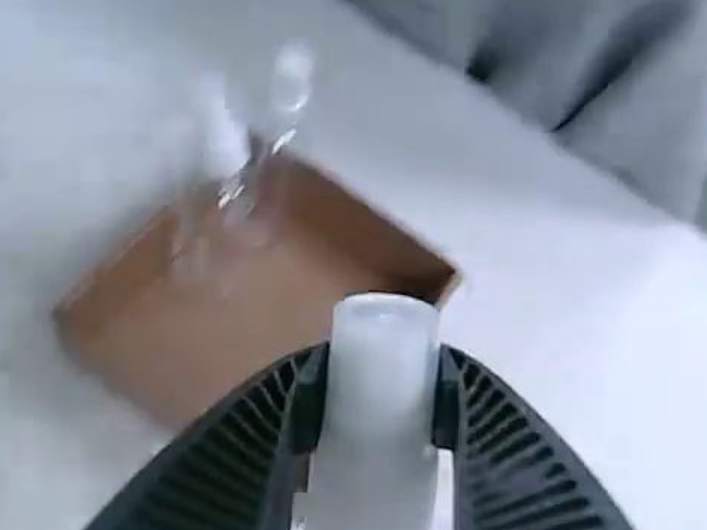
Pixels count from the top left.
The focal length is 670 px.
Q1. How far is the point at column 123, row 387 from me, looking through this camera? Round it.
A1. roughly 14 inches

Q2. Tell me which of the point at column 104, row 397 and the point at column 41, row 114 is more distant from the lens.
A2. the point at column 41, row 114

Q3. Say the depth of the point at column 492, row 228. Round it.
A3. roughly 19 inches

